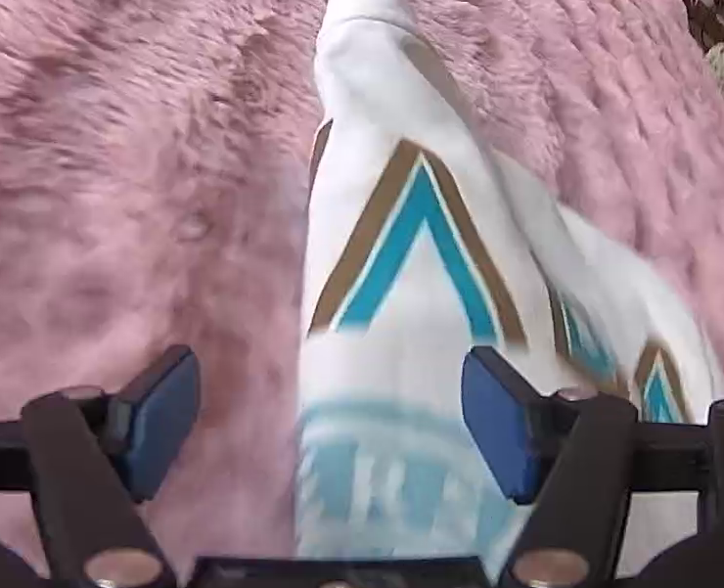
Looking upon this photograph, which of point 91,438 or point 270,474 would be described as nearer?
point 91,438

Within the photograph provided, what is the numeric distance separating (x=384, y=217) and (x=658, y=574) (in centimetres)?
19.2

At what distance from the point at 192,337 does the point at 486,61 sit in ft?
0.959

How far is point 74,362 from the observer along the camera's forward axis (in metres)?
0.174

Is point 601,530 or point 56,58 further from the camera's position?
point 56,58

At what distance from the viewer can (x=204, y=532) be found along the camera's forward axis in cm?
17.7

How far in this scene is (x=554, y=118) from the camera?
16.98 inches

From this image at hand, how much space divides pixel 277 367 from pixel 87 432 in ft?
0.430

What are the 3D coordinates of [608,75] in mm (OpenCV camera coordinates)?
(211, -179, 563)

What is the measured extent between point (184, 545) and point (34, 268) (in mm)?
82

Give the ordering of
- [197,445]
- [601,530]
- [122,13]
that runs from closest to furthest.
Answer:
[601,530]
[197,445]
[122,13]

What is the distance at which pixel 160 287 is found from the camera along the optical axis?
0.201 m

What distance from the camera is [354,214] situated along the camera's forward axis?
0.242m

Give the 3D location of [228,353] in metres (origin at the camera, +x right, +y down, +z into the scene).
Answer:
(-0.039, 0.018, 0.208)

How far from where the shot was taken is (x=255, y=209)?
9.49 inches

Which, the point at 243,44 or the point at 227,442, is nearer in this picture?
the point at 227,442

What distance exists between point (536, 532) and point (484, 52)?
0.395 m

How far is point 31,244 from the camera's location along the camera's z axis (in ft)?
0.594

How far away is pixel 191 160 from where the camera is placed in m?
0.231

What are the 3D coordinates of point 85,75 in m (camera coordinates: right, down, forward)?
(-0.094, -0.071, 0.221)

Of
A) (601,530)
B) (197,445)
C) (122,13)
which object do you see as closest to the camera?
(601,530)

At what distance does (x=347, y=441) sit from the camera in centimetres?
19.5

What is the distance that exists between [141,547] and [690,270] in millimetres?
460
